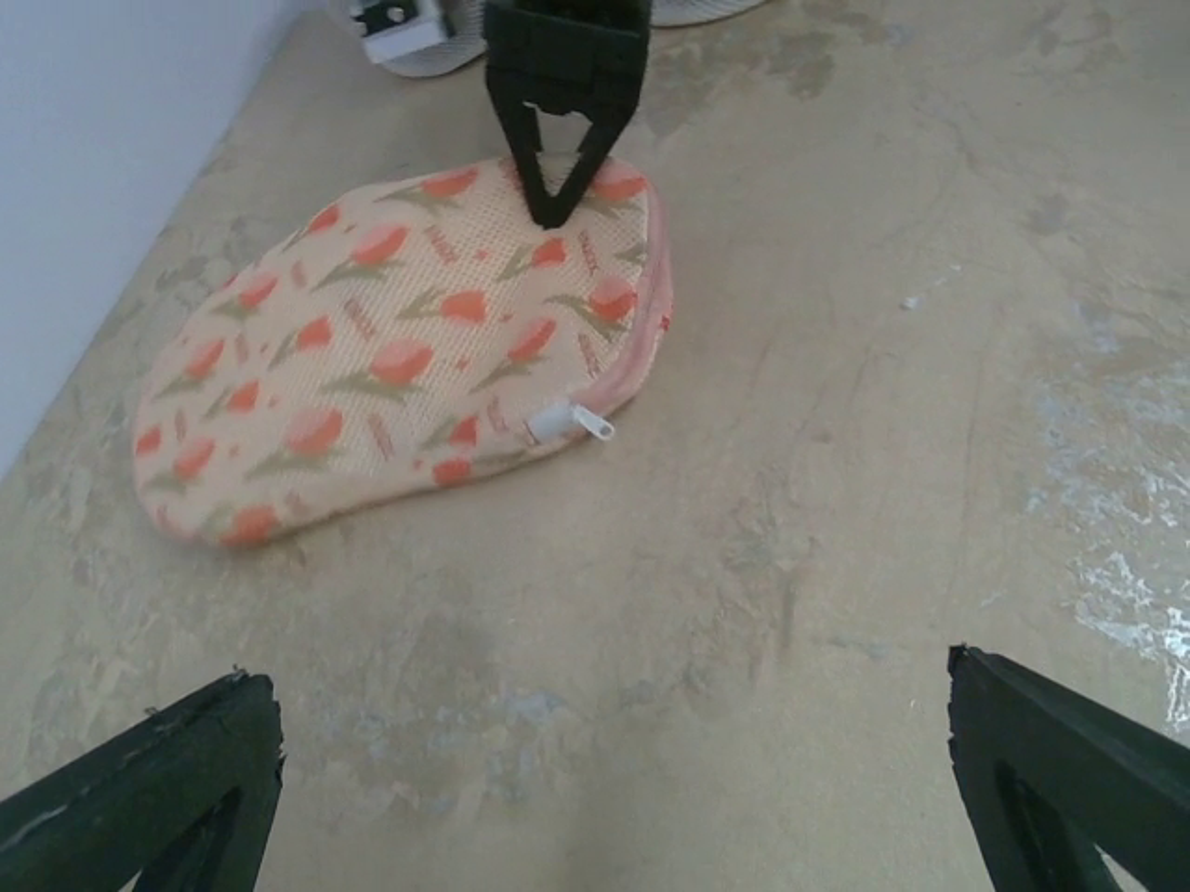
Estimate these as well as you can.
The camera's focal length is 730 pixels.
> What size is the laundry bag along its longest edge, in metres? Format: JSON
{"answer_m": 0.299}
